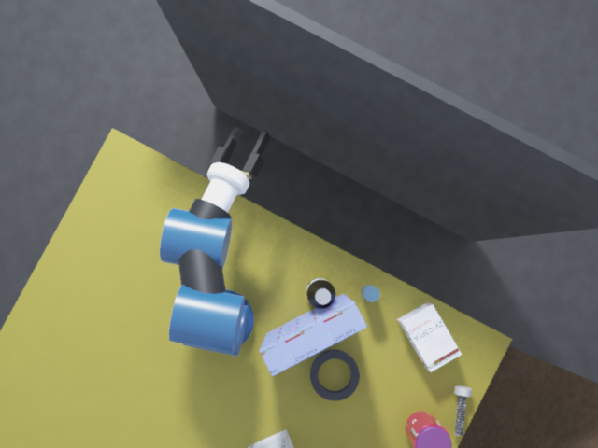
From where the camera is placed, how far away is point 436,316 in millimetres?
1386

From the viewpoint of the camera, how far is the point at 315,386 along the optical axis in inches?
55.74

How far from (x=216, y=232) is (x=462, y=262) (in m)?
1.368

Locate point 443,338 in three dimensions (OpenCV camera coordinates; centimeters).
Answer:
(31.5, 25.0, 138.3)

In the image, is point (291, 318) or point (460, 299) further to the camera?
point (460, 299)

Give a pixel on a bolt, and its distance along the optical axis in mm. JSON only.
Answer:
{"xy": [461, 408], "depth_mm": 1411}

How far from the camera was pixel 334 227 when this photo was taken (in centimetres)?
231.8

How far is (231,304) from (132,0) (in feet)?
5.458

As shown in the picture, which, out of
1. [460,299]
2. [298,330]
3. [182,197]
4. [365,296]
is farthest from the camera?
[460,299]

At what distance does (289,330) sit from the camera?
125.2cm

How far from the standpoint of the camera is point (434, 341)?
1.383 m

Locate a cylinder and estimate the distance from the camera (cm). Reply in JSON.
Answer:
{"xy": [370, 293], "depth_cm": 137.2}

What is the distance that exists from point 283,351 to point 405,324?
1.120ft

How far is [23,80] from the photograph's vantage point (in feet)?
7.707

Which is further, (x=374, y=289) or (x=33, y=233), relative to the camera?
(x=33, y=233)

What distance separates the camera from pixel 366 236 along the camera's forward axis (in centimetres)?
231.5

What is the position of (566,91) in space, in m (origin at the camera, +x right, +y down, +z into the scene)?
(0.993, -0.494, 2.346)

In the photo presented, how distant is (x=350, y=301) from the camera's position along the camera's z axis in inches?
47.22

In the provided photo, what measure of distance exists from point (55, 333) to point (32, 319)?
0.063 metres
